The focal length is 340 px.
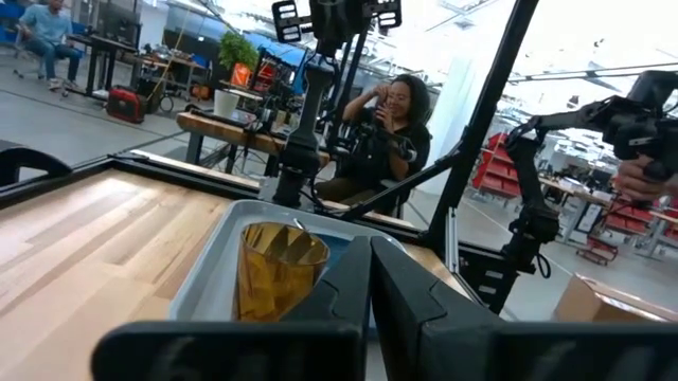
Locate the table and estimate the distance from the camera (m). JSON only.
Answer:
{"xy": [106, 238], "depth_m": 0.460}

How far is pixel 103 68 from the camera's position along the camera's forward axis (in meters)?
4.838

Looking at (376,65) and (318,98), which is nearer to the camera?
(318,98)

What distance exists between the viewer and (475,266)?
0.853m

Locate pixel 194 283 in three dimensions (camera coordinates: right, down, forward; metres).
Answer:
(-0.171, 0.104, 0.396)

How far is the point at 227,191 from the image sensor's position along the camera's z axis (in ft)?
2.445

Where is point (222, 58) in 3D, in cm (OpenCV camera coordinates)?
(-66.3, -75.1, 190.5)

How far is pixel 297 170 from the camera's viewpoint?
745mm

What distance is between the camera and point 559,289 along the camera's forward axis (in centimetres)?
339.1

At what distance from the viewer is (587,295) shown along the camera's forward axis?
8.363 feet

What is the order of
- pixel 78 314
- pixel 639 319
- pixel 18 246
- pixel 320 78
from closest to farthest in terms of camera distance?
pixel 78 314
pixel 18 246
pixel 320 78
pixel 639 319

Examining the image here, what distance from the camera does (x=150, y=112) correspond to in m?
5.096

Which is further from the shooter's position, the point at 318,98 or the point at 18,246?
the point at 318,98

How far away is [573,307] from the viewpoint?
8.696ft

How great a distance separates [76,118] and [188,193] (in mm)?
4430

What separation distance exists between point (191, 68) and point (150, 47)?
2.011 feet

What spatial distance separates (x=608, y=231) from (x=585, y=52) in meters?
2.636

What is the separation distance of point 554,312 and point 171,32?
5629mm
